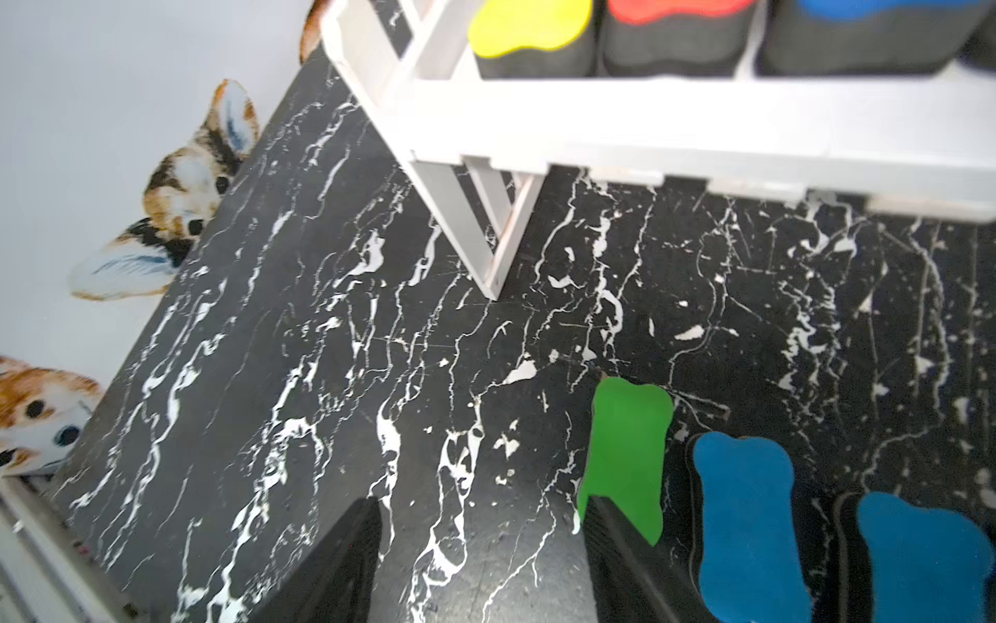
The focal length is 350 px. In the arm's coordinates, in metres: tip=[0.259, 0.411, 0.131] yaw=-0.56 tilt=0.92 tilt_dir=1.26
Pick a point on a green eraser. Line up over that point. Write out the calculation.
Green eraser: pixel (631, 409)
Where the gripper would land: (556, 501)
Error right in the picture ≈ 0.045 m
Error up in the picture ≈ 0.041 m
Picture right, in the arm's axes = (cos(yaw), sin(yaw)) = (cos(-0.56), sin(-0.56)) = (0.847, -0.531)
Picture up, in the arm's axes = (-sin(yaw), cos(yaw)) = (0.531, 0.847)
Move = error right · picture right + error up · picture up = 0.045 · (0.847, -0.531) + 0.041 · (0.531, 0.847) = (0.060, 0.011) m
Goal = tip + move = (0.259, 0.411) + (0.060, 0.011) = (0.319, 0.422) m
Distance to move = √(0.060² + 0.011²) = 0.061 m
Lined up to begin with (within 0.02 m)? 0.061 ≥ 0.02, so no
